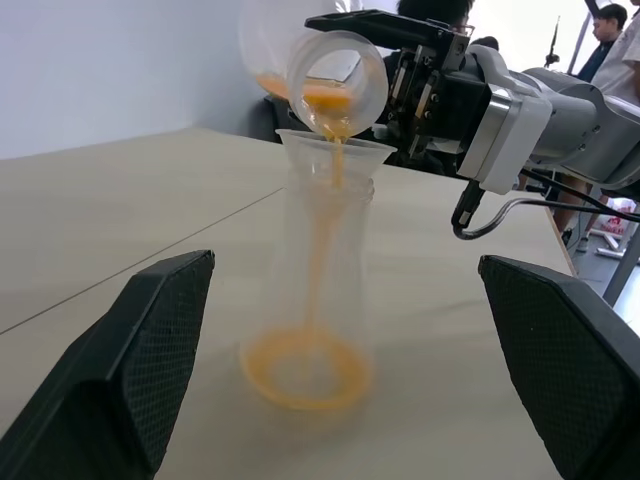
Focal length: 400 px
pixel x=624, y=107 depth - 252 millimetres
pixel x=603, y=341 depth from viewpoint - 61 millimetres
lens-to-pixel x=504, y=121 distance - 193 millimetres
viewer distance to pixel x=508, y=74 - 210 millimetres
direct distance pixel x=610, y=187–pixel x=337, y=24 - 228 millimetres
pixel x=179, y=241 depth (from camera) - 418 millimetres
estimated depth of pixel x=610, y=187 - 276 millimetres
